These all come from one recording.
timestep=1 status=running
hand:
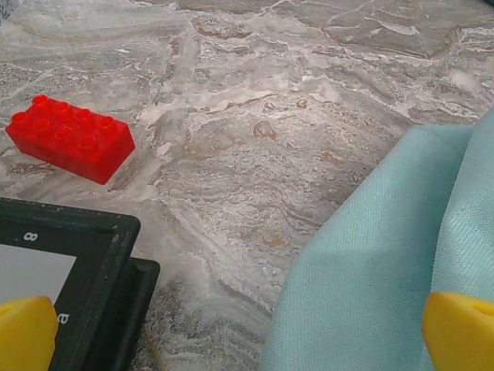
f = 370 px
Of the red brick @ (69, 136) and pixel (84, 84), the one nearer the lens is the red brick @ (69, 136).
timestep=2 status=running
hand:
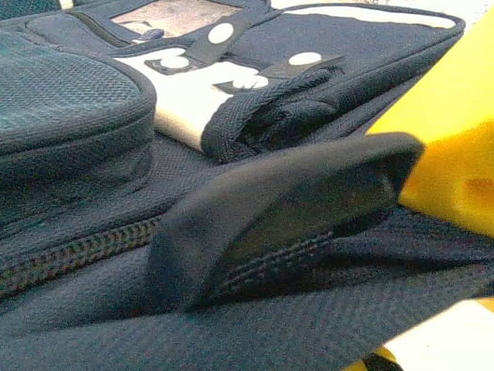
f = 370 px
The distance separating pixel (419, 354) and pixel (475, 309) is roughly 0.054m.
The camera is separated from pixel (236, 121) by 0.111m.
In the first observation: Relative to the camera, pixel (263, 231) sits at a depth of 0.180m.
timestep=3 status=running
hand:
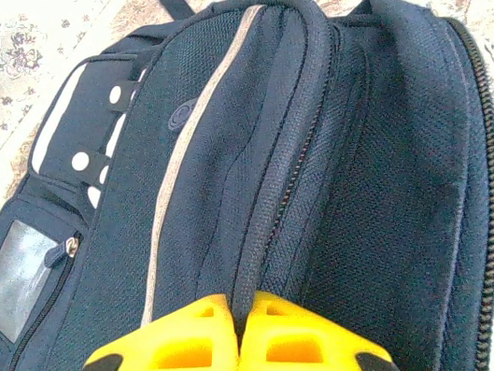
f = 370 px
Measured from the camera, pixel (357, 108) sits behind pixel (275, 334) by 0.032m.
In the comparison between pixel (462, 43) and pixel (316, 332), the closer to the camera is pixel (316, 332).
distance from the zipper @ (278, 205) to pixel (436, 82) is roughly 0.048m
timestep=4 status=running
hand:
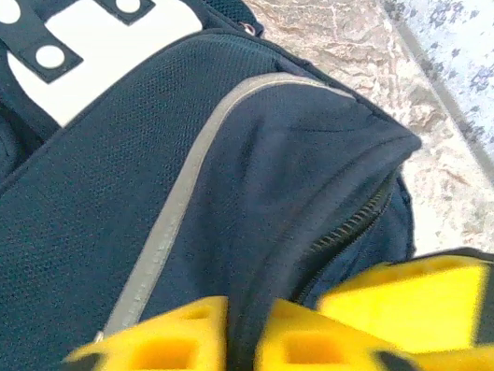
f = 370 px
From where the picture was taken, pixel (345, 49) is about 0.463m away.
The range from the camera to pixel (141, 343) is 0.067m.
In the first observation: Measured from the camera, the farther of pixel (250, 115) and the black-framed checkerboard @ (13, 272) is pixel (250, 115).
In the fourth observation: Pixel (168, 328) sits 0.072m from the camera.
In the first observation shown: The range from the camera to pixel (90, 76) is 0.259m.
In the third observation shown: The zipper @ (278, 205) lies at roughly 0.086m from the camera.
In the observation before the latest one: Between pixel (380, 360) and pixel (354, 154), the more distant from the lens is pixel (354, 154).
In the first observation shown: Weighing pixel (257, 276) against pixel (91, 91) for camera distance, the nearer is pixel (257, 276).
